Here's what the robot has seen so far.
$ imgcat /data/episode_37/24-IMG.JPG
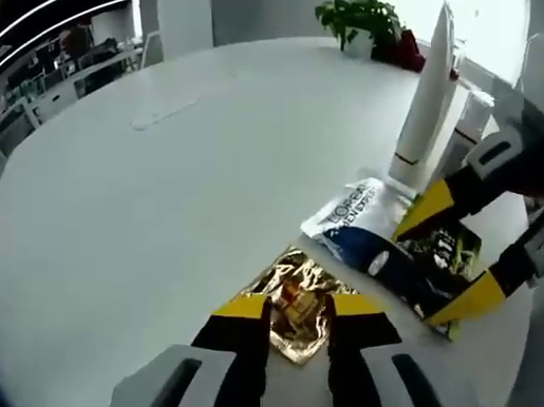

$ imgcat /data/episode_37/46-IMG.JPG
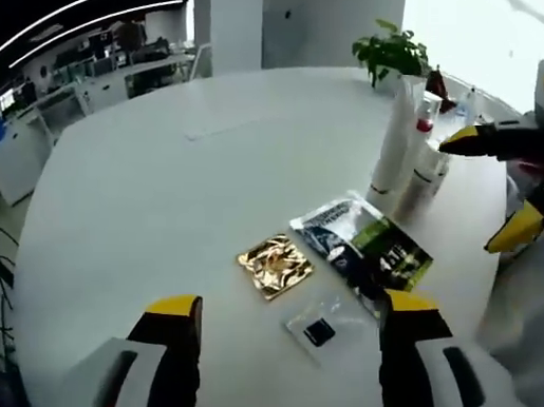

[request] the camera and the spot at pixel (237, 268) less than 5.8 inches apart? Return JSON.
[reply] {"result": false}
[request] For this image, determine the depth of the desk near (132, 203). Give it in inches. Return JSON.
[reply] {"result_in": 11.9}
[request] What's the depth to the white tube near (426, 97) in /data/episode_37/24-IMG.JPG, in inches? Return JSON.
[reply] {"result_in": 5.5}
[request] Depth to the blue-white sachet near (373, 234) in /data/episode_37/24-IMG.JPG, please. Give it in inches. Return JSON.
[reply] {"result_in": 6.6}
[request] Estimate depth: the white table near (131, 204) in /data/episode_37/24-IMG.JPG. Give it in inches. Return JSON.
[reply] {"result_in": 7.8}
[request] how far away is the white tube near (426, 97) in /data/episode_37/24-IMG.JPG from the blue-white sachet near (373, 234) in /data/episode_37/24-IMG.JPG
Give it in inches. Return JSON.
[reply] {"result_in": 5.0}
